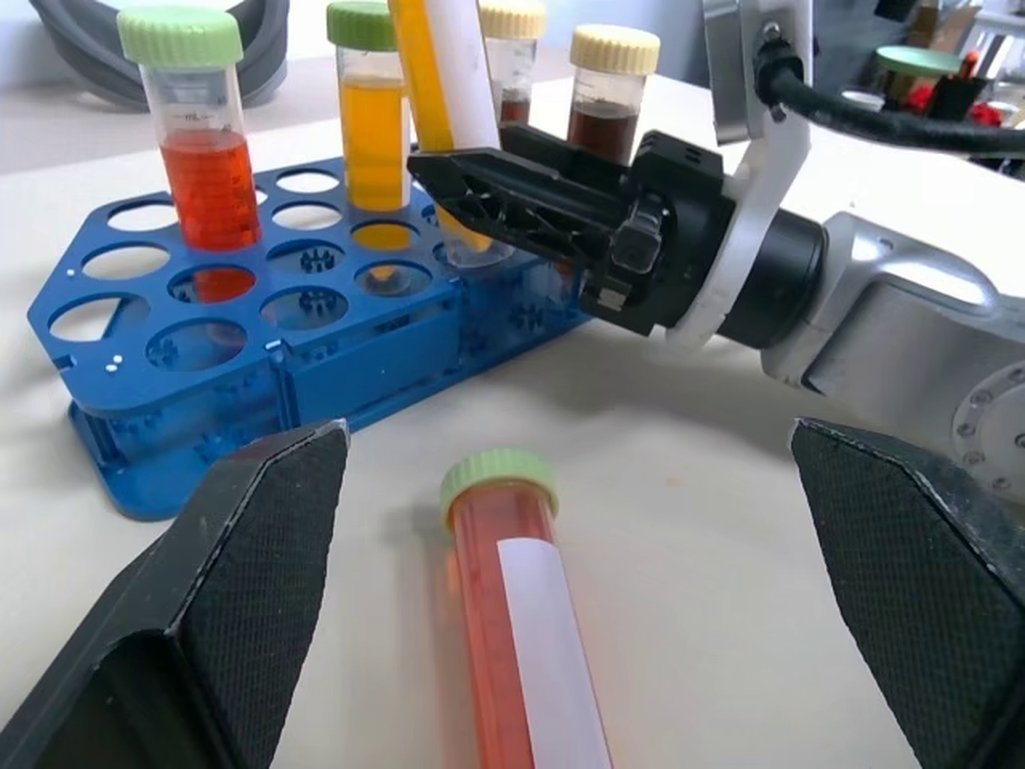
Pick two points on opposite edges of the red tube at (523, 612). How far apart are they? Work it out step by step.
True size ≈ 2.7 cm
Edge pixels: (465, 621), (571, 606)
Apparent size = √((571 − 465)² + (621 − 606)²) = 107 px
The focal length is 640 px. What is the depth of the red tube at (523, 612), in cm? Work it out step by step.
Depth = focal length × true size / apparent size = 640 × 2.7 / 107 = 16.1 cm
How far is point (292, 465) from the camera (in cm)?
8.2
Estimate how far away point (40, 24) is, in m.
0.480
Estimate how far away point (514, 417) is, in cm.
25.0
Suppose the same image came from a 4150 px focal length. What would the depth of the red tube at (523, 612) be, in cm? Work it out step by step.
Depth = focal length × true size / apparent size = 4150 × 2.7 / 107 = 104.7 cm
